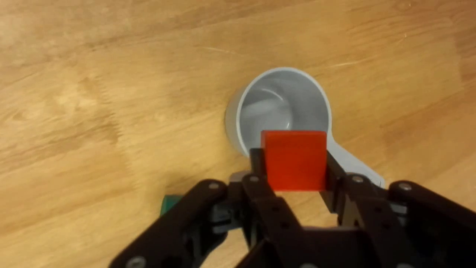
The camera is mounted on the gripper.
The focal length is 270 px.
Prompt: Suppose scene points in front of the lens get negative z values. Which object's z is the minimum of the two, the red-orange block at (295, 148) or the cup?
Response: the cup

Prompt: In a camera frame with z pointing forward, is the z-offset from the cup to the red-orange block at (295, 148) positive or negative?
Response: negative

